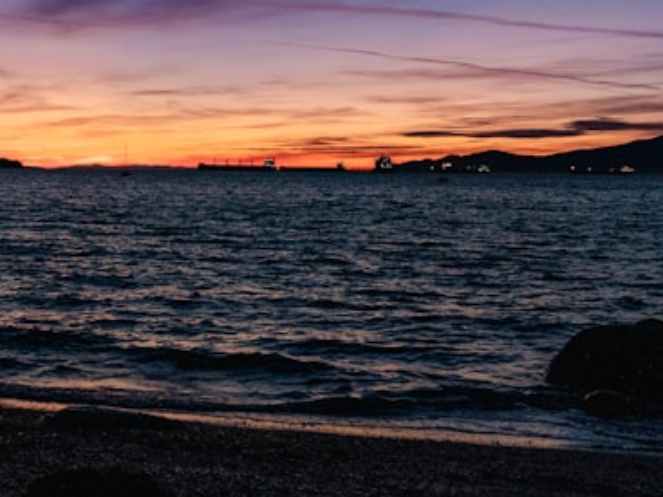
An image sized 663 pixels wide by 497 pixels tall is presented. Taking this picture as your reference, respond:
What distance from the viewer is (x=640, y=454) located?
1706 cm

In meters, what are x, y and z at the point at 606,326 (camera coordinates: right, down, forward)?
(5.39, 1.51, 22.53)

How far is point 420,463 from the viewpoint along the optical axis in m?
15.0

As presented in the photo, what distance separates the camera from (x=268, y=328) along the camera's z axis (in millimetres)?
28581

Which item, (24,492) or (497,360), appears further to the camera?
(497,360)

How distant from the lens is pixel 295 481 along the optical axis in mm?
13204

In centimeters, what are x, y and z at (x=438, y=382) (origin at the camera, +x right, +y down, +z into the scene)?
(208, 277, 2255)

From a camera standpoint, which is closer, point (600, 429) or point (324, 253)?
point (600, 429)

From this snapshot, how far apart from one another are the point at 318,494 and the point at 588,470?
182 inches

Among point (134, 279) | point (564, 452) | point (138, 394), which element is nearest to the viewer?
point (564, 452)

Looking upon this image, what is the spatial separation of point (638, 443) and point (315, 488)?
24.0 ft

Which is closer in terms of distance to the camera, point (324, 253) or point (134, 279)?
point (134, 279)

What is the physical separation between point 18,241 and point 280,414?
41.0 meters

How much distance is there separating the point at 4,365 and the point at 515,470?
38.8ft

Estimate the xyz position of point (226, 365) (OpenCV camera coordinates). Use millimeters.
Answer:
(-2431, 2657, 23056)

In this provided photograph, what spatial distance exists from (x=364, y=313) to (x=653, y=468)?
1662 cm

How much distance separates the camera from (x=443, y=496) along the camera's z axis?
13183mm

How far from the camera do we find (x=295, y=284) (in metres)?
39.4

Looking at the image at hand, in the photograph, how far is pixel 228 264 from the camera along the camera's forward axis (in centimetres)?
4681

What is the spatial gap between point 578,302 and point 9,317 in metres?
19.9

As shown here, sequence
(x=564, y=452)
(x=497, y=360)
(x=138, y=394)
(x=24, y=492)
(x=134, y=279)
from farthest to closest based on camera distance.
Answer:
(x=134, y=279) → (x=497, y=360) → (x=138, y=394) → (x=564, y=452) → (x=24, y=492)

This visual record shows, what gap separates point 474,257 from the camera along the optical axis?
54337mm

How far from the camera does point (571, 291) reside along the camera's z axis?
134 feet
